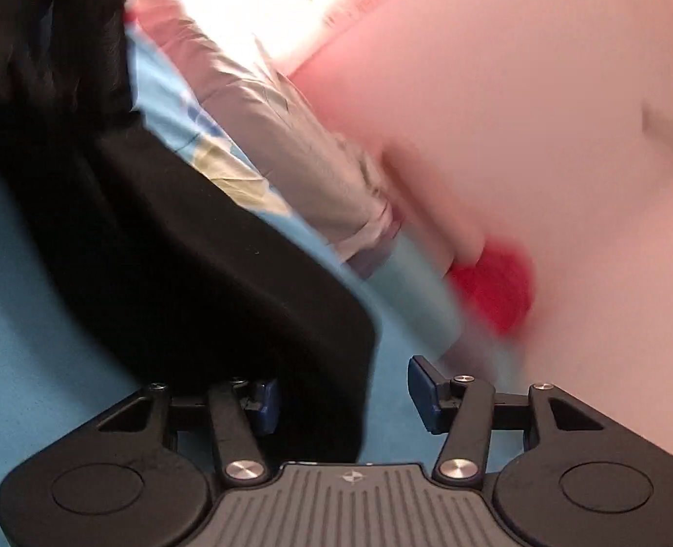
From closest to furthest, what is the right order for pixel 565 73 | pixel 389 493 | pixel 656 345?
pixel 389 493 < pixel 656 345 < pixel 565 73

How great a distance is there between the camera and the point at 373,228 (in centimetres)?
78.7

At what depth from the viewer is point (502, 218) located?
1282 millimetres

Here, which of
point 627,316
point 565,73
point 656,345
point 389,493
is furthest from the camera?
point 565,73

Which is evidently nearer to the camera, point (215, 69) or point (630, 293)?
point (215, 69)

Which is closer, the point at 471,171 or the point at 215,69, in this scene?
the point at 215,69

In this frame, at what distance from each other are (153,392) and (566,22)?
166.9cm

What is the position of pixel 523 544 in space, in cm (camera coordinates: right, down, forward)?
(2.7, 3.9, 3.7)

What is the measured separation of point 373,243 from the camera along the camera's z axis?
2.571 feet

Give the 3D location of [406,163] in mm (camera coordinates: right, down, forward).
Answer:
(220, -351, 1113)

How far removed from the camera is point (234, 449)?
6.4 cm

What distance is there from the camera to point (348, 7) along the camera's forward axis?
49.31 inches

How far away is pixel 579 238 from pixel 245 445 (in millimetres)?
1509

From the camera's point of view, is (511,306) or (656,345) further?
(511,306)

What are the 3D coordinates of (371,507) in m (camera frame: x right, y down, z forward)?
(0.005, 0.037, 0.049)

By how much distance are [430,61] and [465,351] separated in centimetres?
109.3

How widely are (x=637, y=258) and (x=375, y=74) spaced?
50.01 inches

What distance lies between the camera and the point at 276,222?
29.3 cm

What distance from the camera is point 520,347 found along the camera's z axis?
1242mm

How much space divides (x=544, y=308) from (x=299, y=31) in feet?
5.135

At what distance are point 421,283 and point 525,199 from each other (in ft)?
2.422

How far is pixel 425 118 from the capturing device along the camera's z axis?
50.07 inches

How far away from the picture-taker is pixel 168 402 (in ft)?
0.265
